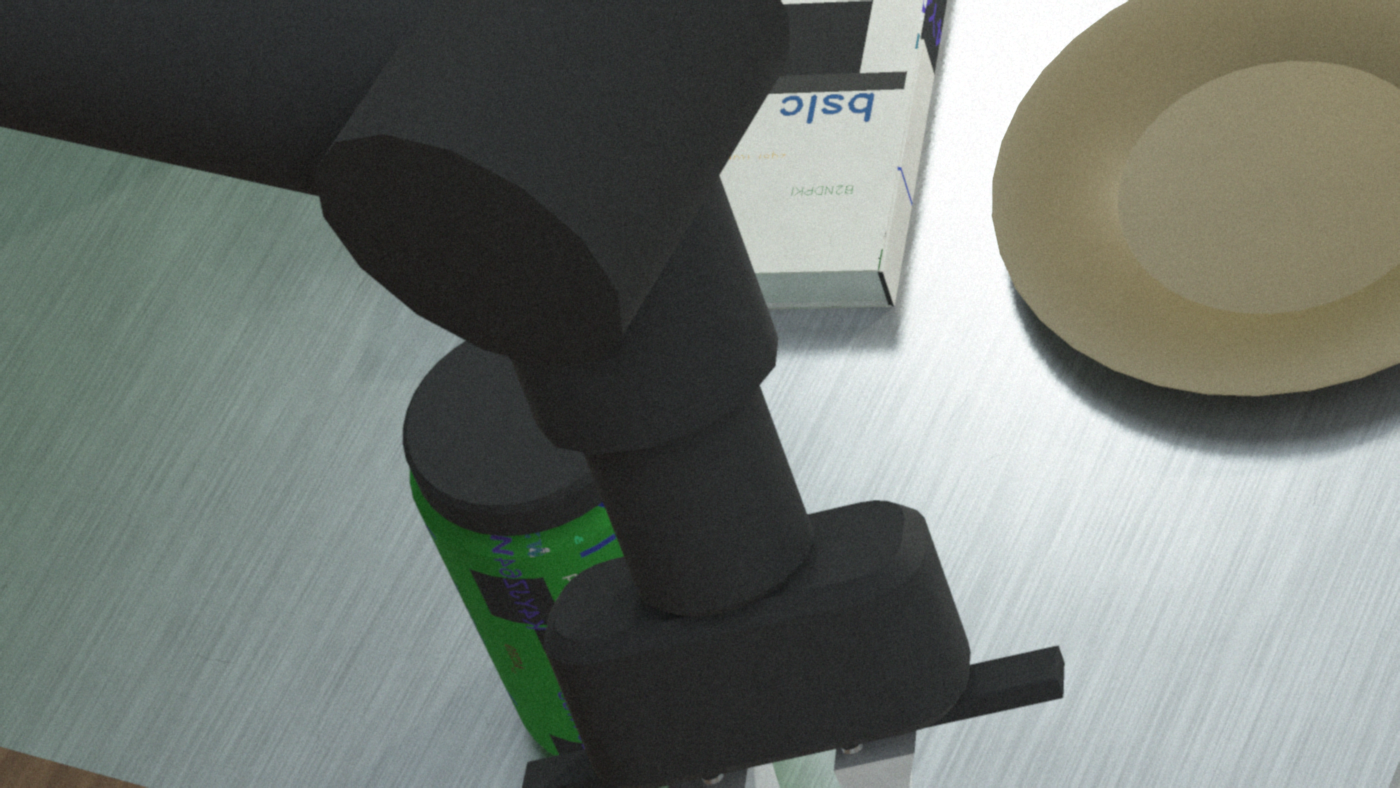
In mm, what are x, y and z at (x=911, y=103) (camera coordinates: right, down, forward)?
(74, -101, 1542)

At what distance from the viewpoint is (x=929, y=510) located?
145.6 cm

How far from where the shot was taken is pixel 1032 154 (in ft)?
4.995

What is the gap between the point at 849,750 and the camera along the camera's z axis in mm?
1019

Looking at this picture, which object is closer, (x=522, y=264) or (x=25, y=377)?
(x=522, y=264)

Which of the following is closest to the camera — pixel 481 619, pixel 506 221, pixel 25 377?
pixel 506 221

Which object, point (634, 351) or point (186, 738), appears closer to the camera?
point (634, 351)

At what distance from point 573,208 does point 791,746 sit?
0.536 ft

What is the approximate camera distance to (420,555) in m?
1.496

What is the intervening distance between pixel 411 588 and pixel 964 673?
49.5cm

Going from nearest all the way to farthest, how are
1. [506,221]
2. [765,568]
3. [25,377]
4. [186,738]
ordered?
[506,221] → [765,568] → [186,738] → [25,377]

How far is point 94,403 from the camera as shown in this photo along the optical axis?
5.165ft

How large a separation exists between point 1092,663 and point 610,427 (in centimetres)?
46.4

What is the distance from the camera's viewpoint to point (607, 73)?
927mm

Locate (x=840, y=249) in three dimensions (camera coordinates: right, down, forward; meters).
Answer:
(0.048, -0.049, 1.507)

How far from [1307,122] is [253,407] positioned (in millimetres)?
380

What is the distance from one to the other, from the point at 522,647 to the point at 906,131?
0.269m

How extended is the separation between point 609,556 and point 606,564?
0.968 ft

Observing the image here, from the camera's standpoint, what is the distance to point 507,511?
131.3 cm

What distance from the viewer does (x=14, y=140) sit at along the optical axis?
166.6cm

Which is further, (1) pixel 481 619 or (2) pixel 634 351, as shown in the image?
(1) pixel 481 619

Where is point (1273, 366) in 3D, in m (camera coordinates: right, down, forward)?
(0.187, -0.009, 1.442)

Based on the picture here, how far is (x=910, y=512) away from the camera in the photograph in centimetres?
101.7
